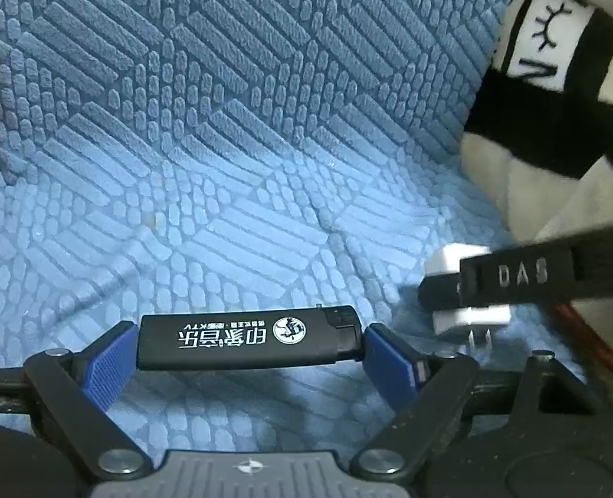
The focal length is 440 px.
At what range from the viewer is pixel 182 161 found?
278mm

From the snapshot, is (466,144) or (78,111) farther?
(466,144)

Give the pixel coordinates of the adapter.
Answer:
(459, 252)

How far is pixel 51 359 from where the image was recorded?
9.1 cm

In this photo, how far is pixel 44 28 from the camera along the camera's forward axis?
19.1 cm

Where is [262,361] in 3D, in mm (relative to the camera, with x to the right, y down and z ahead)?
(-14, 39, 150)

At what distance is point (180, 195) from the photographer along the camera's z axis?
10.18 inches

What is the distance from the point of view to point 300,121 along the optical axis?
30.0 centimetres

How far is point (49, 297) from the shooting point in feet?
0.64

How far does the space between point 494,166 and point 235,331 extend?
0.857 feet

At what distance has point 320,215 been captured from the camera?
10.89 inches

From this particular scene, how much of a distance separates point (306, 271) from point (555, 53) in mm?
240

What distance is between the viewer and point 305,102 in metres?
0.29

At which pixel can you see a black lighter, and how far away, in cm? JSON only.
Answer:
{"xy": [248, 338], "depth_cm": 15.4}

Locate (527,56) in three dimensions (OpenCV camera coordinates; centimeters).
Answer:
(17.2, -14.1, 28.4)

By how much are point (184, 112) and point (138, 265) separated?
10.6 cm

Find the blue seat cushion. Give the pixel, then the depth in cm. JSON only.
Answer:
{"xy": [230, 235], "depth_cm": 25.1}

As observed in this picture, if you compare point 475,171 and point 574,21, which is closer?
point 574,21

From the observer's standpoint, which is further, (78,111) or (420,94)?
(420,94)

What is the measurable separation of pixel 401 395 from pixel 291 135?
0.23 meters
